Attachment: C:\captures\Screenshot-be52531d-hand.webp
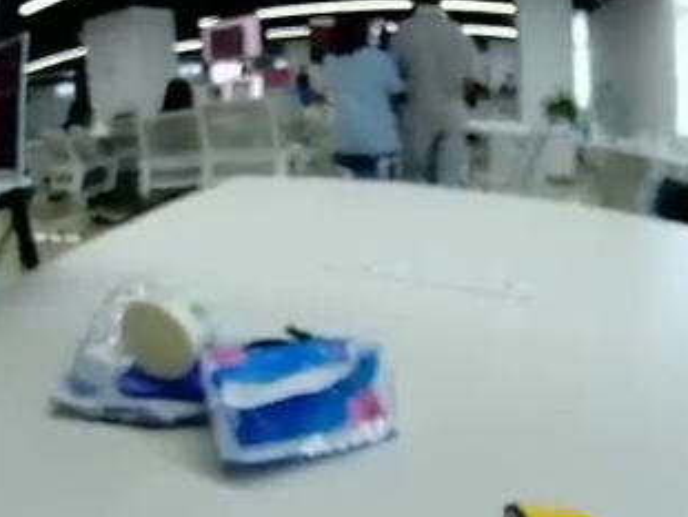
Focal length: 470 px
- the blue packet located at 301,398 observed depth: 0.31 metres.
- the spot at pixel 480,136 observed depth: 3.05 metres.
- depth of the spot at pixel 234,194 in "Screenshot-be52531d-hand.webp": 1.08 metres.
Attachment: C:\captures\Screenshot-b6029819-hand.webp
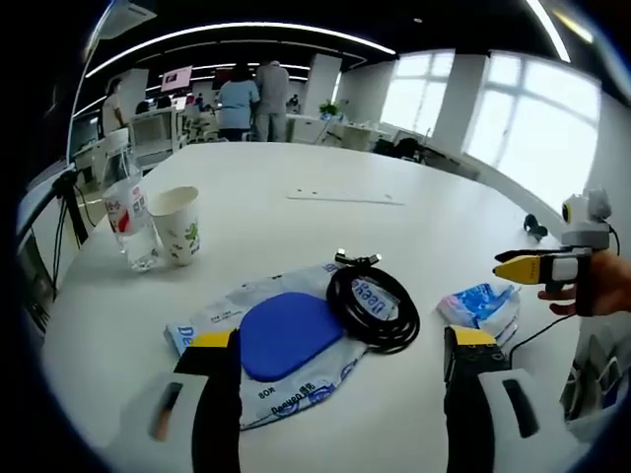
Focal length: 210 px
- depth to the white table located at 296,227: 0.33 metres.
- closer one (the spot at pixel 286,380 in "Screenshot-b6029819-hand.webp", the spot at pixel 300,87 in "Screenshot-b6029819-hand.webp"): The spot at pixel 286,380 in "Screenshot-b6029819-hand.webp".
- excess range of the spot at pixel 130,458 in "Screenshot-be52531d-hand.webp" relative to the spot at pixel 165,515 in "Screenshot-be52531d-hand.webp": 0.05 metres.
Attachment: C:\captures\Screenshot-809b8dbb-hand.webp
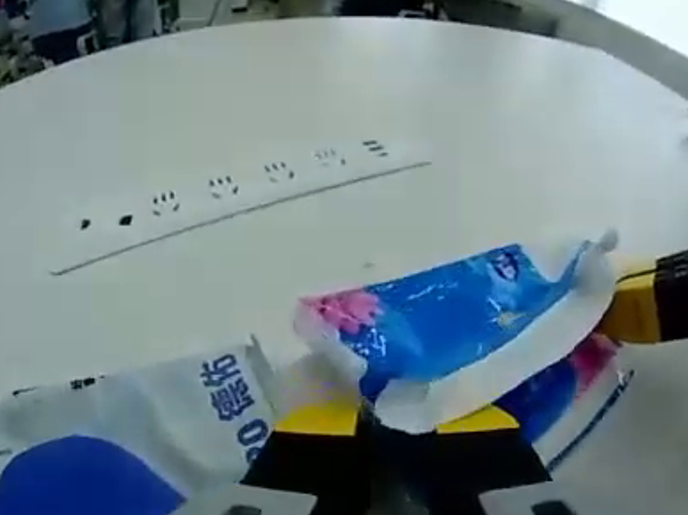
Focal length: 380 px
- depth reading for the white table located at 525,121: 0.39 metres.
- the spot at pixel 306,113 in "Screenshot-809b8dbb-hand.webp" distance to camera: 0.34 metres.
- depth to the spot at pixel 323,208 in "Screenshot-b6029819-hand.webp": 0.40 metres.
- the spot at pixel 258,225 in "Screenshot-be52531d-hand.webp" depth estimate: 0.84 metres.
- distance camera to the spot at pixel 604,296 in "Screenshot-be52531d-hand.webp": 0.58 metres.
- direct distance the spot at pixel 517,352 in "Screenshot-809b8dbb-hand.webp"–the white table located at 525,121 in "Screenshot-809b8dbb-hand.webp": 0.37 metres.
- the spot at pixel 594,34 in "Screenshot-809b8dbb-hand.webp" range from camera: 1.58 metres.
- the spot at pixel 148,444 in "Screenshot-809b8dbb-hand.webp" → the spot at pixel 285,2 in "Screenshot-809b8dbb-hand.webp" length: 3.49 metres.
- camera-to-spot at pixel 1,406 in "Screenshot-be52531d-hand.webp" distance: 0.33 metres.
